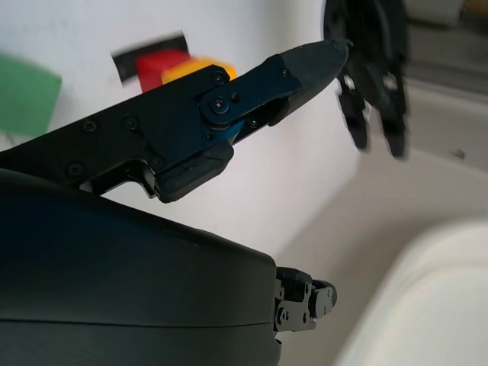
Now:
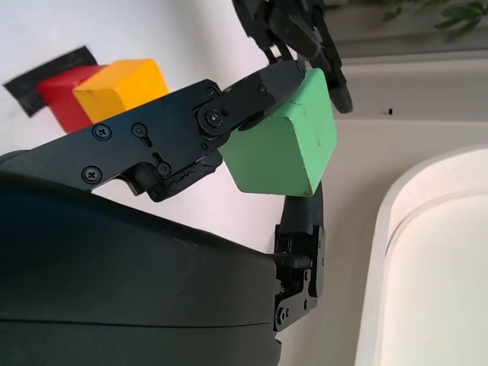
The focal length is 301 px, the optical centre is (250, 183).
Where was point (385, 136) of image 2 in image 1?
[442, 178]
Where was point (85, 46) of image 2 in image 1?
[183, 36]
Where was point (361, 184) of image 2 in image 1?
[398, 218]
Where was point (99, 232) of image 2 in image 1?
on the gripper
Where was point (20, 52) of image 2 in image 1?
[132, 32]
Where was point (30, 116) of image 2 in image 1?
[123, 84]
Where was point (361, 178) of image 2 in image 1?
[402, 212]
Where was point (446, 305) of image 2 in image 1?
[440, 364]
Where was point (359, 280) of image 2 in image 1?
[363, 307]
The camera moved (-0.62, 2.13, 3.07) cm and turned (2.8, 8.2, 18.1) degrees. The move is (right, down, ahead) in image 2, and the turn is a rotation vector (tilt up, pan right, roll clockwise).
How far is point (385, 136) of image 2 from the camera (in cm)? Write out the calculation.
Match in image 1: (442, 178)
Lens distortion: small
Corrected for the turn = (442, 178) rotated by (-2.8, -8.2, -18.1) degrees = (378, 144)
Shift in y = 144 - 136 = 8 px, too small to triangulate
Depth ≈ 100.5 cm
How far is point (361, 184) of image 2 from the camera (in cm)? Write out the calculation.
Match in image 1: (398, 218)
Lens distortion: small
Corrected for the turn = (398, 218) rotated by (-2.8, -8.2, -18.1) degrees = (354, 192)
Shift in y = 192 - 184 = 8 px, too small to triangulate
Depth ≈ 89.8 cm
